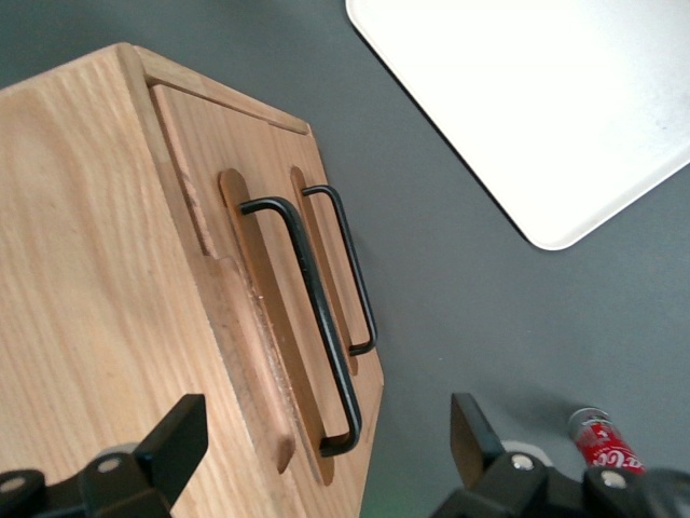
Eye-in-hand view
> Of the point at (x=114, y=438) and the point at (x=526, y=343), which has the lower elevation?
The point at (x=526, y=343)
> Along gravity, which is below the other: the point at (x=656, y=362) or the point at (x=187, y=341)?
The point at (x=656, y=362)
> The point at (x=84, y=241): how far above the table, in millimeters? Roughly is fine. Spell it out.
Three hundred thirty-nine millimetres
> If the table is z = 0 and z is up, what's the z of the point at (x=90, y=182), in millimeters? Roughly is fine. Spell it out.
Three hundred thirty-eight millimetres
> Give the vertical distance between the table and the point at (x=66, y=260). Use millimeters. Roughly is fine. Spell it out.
Three hundred thirty-nine millimetres
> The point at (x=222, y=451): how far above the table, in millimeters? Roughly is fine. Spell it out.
Three hundred forty-two millimetres
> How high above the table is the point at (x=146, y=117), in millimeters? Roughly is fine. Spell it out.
Three hundred thirty millimetres
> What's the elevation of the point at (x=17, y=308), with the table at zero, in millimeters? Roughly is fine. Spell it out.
Three hundred thirty-nine millimetres
